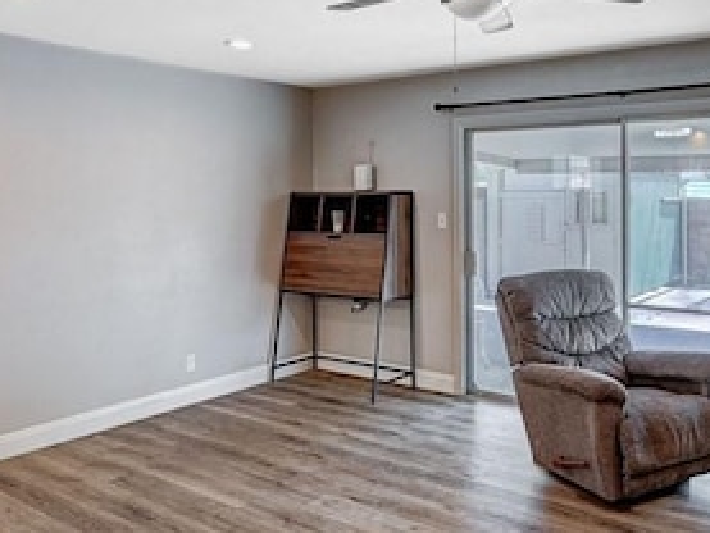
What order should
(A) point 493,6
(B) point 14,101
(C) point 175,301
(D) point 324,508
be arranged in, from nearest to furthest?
(A) point 493,6 < (D) point 324,508 < (B) point 14,101 < (C) point 175,301

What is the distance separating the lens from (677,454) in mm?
3361

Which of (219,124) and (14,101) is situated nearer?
(14,101)

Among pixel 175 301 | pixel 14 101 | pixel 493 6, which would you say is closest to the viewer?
pixel 493 6

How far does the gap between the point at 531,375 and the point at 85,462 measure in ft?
8.45

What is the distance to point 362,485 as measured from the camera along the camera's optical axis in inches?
151

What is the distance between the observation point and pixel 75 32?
4.07m

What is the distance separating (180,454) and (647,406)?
8.66 ft

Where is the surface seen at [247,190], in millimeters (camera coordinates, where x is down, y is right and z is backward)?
(-619, -819, -5704)

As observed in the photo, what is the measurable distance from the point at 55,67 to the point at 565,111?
326 centimetres

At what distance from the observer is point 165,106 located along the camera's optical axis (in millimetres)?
5086

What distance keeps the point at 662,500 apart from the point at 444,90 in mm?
3172

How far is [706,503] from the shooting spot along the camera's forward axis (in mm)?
3440

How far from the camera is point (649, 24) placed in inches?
143

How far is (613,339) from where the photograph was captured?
164 inches

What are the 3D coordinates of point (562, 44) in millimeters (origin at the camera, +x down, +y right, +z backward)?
(-1384, 1300, -4229)

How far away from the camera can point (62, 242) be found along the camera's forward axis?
462 cm

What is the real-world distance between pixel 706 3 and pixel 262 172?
3.58m

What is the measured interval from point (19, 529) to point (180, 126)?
277 cm

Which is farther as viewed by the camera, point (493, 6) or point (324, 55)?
point (324, 55)

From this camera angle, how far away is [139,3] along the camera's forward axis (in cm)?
343

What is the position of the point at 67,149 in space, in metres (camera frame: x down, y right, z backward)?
(-0.75, -1.76, -4.59)

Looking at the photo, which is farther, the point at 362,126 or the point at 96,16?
the point at 362,126
